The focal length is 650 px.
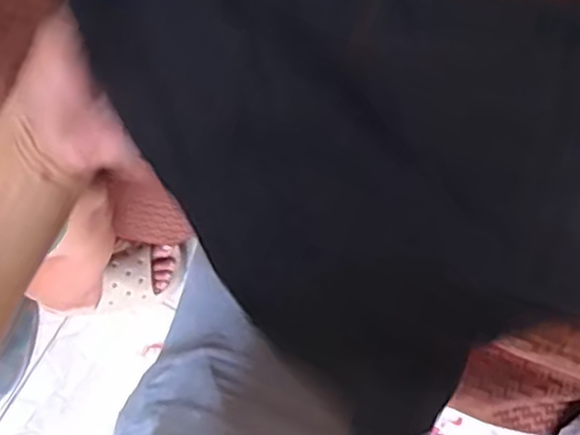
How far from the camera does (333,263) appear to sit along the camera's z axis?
33.7 cm

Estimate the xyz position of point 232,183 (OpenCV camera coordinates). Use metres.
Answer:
(-0.025, -0.017, 0.310)

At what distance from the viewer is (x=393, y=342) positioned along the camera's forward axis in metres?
0.365

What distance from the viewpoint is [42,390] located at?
1.151m

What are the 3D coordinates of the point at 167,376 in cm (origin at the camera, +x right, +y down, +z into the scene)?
(-10.0, 13.1, 59.3)

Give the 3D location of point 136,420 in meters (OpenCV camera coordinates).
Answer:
(-0.123, 0.165, 0.586)

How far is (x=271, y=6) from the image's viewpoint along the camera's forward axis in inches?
10.24

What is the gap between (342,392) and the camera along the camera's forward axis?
37.4 centimetres

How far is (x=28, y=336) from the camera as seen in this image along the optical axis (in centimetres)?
119.5

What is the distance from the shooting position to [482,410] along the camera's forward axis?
0.808 metres

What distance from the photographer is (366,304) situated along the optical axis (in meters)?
0.352

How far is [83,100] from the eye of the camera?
32.6cm
